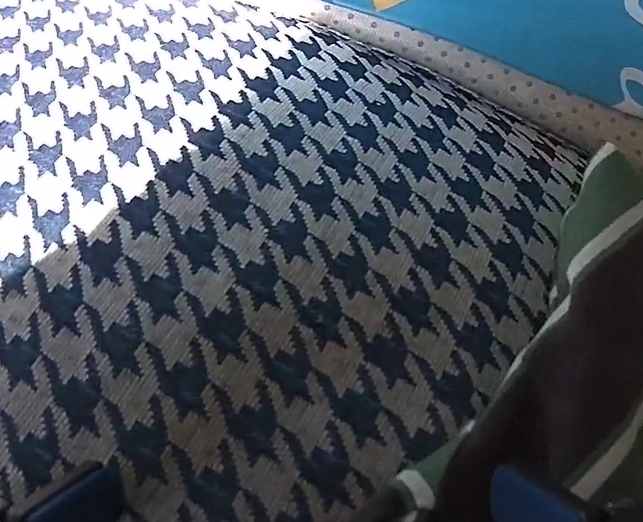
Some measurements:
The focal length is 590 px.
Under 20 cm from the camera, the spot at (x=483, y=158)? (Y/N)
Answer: N
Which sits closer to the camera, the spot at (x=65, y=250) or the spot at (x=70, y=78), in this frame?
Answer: The spot at (x=65, y=250) is closer to the camera.
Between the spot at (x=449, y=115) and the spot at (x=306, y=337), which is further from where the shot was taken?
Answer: The spot at (x=449, y=115) is further away.
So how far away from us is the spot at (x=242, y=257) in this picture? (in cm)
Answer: Around 19.8 cm.
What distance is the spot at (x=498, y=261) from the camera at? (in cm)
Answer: Roughly 21.9 cm from the viewpoint.
